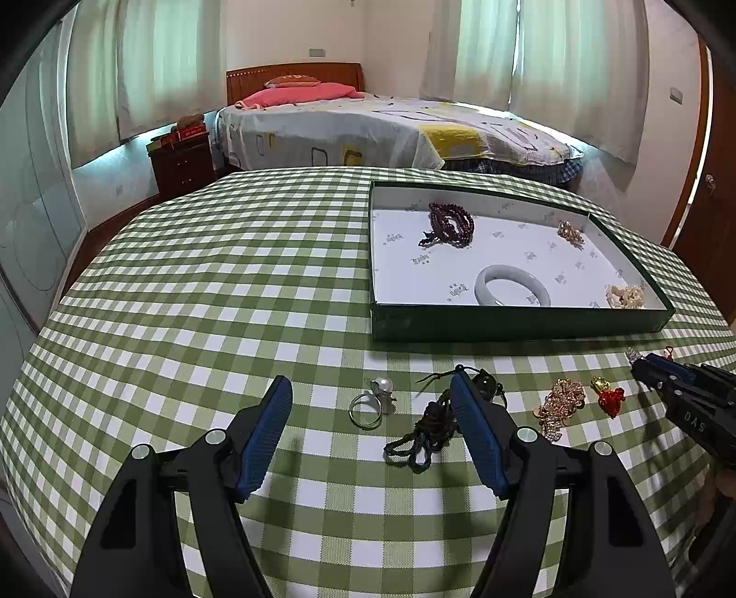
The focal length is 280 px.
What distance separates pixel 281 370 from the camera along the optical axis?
0.545 ft

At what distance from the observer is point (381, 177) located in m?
0.43

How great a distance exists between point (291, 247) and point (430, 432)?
21.1cm

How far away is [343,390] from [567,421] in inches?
5.68

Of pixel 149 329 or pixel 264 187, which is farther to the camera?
pixel 264 187

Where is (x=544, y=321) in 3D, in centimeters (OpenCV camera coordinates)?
(12.1, 1.5, 16.7)

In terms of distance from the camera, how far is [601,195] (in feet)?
3.92

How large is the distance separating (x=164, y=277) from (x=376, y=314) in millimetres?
226

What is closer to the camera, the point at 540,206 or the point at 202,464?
the point at 202,464

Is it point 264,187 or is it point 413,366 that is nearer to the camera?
point 413,366

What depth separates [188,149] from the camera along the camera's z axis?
1.46 meters

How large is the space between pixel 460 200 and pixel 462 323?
0.689 ft

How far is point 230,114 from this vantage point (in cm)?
143.8

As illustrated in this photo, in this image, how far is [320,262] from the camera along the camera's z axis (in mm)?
248

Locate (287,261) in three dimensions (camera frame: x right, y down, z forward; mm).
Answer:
(-73, -34, 249)

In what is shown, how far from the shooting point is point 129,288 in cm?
22.3

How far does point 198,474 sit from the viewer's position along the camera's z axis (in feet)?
0.18

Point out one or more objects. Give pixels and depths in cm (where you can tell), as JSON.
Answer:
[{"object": "dark cord bracelet", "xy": [428, 437]}, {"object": "bed", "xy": [391, 133], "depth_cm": 57.5}, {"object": "pearl ring", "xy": [366, 410]}, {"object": "nightstand", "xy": [184, 158], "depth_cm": 146.8}]
